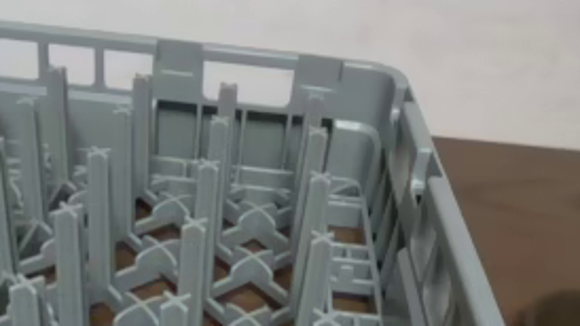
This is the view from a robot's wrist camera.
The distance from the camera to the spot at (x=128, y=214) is 42.0 cm.
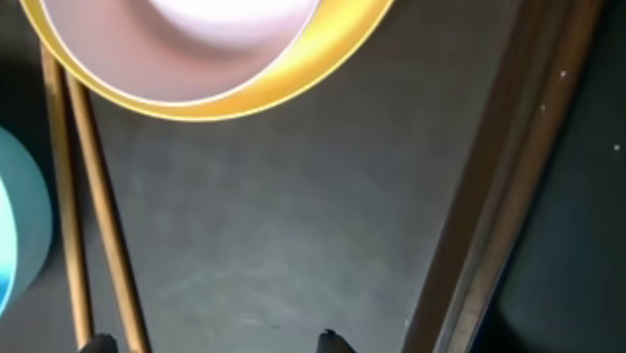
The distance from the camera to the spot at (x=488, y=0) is 25.3 cm.
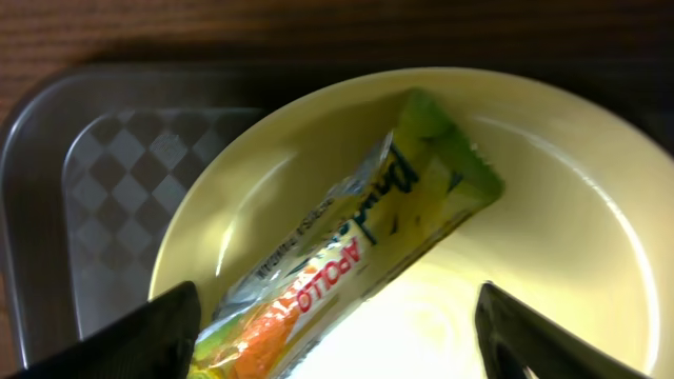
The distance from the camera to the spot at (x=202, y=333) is 12.2 cm.
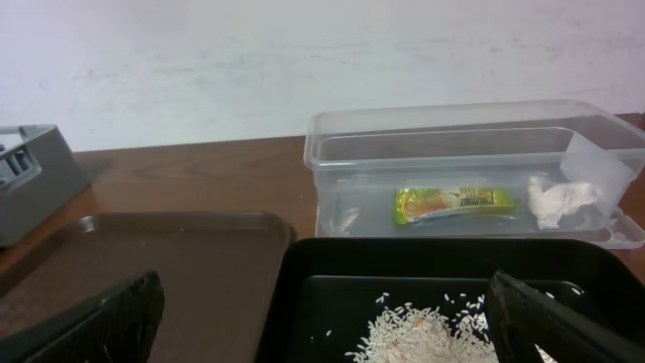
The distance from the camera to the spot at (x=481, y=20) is 51.6 cm.
